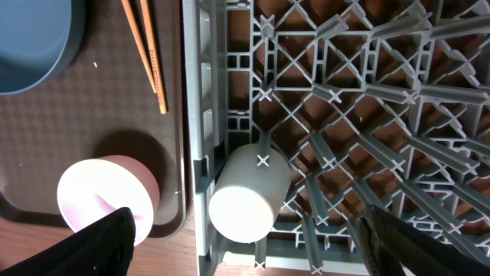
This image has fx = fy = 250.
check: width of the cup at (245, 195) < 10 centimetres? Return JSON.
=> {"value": true}
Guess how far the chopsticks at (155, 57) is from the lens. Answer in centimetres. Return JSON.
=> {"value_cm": 27.5}
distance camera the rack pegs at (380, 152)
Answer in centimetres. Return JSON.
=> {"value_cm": 23.5}
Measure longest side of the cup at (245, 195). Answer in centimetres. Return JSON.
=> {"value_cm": 9.0}
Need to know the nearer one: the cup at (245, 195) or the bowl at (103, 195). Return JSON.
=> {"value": "cup"}
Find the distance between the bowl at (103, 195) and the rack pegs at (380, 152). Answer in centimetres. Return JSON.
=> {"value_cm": 33.7}
